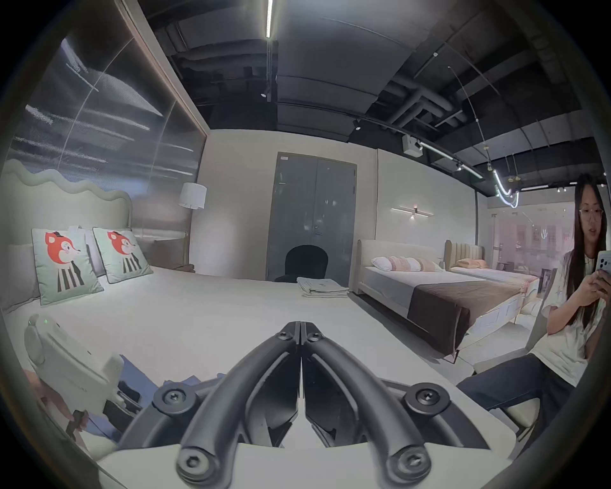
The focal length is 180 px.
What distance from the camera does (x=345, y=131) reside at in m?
2.702

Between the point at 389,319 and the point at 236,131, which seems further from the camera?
the point at 236,131

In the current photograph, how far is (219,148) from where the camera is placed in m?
2.701

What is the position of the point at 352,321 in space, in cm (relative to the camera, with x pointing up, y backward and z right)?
(-33.9, -74.7, 20.8)

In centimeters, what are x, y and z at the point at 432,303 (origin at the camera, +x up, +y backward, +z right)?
(-50.9, -128.1, 111.7)

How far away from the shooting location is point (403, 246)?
3.025 m

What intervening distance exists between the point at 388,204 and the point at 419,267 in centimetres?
130.7

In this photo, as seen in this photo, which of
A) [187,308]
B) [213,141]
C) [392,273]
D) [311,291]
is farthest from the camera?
[213,141]

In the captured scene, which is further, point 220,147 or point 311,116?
point 220,147

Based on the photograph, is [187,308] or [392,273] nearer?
[187,308]

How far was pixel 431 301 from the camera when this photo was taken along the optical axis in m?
1.305

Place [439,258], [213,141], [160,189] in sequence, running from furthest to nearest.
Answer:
[439,258], [213,141], [160,189]

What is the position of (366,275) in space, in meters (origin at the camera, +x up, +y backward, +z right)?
(-0.471, -2.743, 0.960)

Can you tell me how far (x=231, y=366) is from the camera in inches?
14.85

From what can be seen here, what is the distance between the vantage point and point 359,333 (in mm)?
637

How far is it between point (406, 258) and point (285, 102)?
310.8 centimetres

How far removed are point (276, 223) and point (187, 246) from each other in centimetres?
156.4

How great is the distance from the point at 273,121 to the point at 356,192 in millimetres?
2043

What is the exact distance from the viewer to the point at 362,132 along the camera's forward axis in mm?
3096

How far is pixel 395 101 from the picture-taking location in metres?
2.447

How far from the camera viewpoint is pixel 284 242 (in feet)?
9.634

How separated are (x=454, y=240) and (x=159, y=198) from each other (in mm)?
5718

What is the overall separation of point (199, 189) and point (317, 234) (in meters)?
1.928
